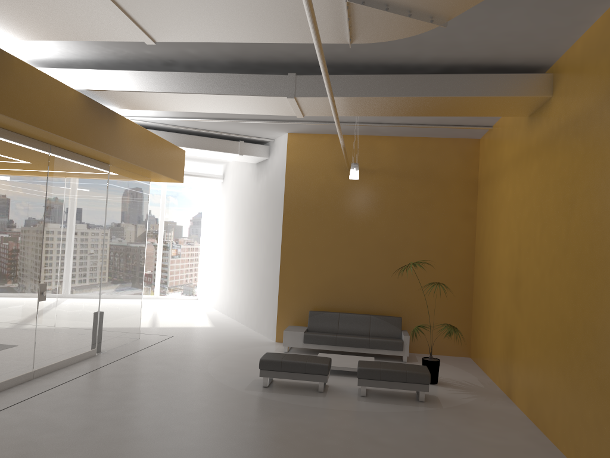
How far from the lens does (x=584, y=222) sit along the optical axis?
17.7 feet

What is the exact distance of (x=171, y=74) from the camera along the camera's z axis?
7195 millimetres

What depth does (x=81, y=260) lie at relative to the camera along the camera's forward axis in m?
8.45

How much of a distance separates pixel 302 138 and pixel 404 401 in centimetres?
611

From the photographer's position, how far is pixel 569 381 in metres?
5.58

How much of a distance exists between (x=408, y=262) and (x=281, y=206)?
9.74ft

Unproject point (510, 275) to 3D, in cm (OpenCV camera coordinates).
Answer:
(314, 71, 806)

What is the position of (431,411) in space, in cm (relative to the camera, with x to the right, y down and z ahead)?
(165, 238, 689)

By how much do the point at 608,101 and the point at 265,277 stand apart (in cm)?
842

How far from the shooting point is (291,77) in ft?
22.9

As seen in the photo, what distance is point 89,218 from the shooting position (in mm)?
8604

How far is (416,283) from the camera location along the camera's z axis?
1097cm

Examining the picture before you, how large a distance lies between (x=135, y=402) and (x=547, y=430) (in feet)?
16.2

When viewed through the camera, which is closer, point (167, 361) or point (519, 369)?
point (519, 369)

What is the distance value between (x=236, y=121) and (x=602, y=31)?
6.77 metres

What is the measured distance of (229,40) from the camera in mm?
5424

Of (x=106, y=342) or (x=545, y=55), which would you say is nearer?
(x=545, y=55)

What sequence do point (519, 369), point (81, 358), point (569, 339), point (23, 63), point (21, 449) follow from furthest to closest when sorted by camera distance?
1. point (81, 358)
2. point (519, 369)
3. point (23, 63)
4. point (569, 339)
5. point (21, 449)

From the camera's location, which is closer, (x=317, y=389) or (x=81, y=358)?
(x=317, y=389)

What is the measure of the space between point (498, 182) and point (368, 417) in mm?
4831

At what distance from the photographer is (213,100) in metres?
7.42

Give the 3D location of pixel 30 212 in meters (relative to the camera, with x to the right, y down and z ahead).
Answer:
(-3.70, -0.23, 7.10)

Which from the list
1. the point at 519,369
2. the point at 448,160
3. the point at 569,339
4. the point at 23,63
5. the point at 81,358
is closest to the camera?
the point at 569,339
